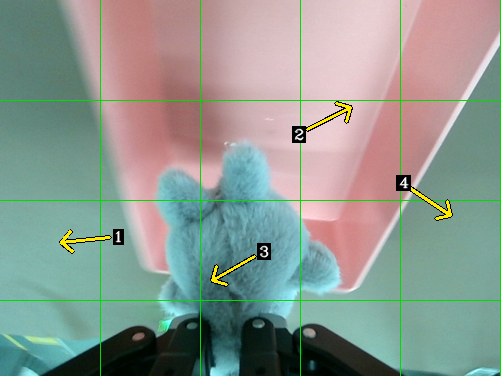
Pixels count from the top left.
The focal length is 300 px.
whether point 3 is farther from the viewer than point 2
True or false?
False.
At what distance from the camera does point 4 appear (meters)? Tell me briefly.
0.389 meters from the camera.
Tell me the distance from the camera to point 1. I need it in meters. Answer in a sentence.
The depth is 0.499 meters.
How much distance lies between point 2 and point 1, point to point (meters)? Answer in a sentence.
My estimate is 0.490 meters.
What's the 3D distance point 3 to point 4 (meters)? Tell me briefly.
Around 0.384 meters.
